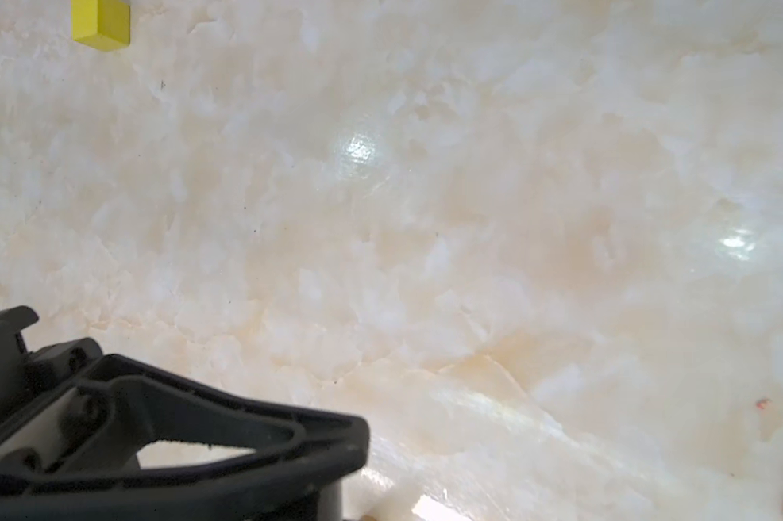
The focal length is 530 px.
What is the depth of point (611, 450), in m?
0.242
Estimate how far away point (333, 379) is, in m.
0.316
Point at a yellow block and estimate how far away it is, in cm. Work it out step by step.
Location: (98, 14)
Edge pixels: (71, 20), (129, 20)
Apparent size = 129 − 71 = 58 px
Real size ≈ 4.0 cm
Distance = focal length × real size ÷ apparent size = 530 × 4.0 ÷ 58 = 36.6 cm
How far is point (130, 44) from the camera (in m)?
0.401
